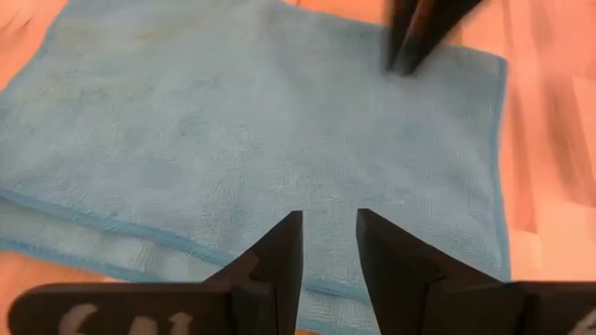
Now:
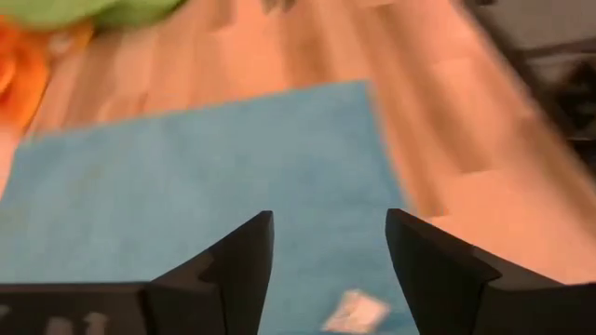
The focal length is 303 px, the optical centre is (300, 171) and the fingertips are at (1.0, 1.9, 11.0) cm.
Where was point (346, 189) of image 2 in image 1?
[446, 164]
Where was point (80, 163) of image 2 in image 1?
[163, 13]
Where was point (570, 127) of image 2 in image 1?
out of view
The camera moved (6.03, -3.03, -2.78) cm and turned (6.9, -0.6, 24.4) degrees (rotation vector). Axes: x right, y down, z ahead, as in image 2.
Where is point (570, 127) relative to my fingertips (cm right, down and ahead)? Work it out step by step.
Match in image 1: out of view, so can't triangulate
Depth ~ 20.2 cm
Right of the camera ~ 18.3 cm
Down from the camera ~ -3.0 cm
Offset = (right, down, depth) - fingertips = (18.3, -3.0, 20.2) - (1.0, 1.9, 11.0) = (17.3, -4.9, 9.2) cm
Is that point where the fingertips would close? no
